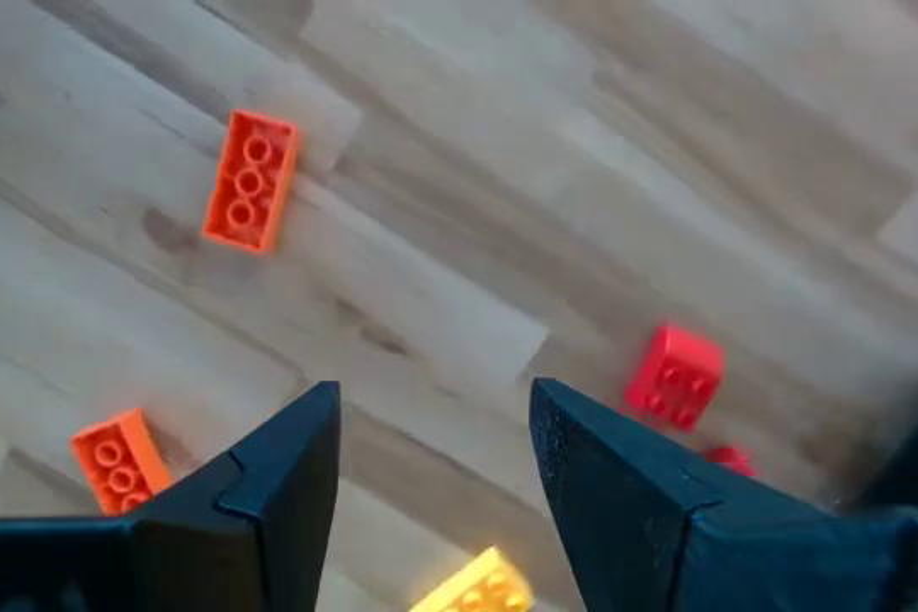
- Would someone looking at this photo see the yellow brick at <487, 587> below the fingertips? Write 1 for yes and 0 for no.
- 1.
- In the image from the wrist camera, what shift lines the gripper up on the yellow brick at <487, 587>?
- Right: 4.4 cm, down: 20.3 cm.
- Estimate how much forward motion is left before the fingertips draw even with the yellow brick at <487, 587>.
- 14.0 cm.
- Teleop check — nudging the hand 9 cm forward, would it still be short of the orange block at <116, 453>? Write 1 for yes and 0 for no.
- 1
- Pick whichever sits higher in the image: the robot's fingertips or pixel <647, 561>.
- The robot's fingertips.
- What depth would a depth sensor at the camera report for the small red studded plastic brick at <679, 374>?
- 27.6 cm.
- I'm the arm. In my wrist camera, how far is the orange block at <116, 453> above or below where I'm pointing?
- Down: 12.0 cm.
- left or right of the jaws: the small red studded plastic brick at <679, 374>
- Right.
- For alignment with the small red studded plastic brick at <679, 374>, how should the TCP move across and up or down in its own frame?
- Right: 13.5 cm, down: 7.4 cm.
